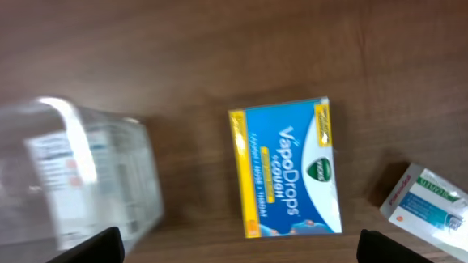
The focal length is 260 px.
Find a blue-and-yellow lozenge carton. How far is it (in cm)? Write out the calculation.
Pixel: (282, 134)
Edge pixels: (278, 104), (291, 235)
Size in pixels = sqrt((291 - 278)^2 + (235 - 104)^2) = 132 px
Actual size ≈ 10.9 cm
Distance from the camera = focal length * actual size / size in pixels = 260 * 10.9 / 132 = 21.5 cm
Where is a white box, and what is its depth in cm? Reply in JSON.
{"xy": [428, 207], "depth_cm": 20.1}
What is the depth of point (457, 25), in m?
0.21
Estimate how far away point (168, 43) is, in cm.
25.1
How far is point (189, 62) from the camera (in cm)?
24.9
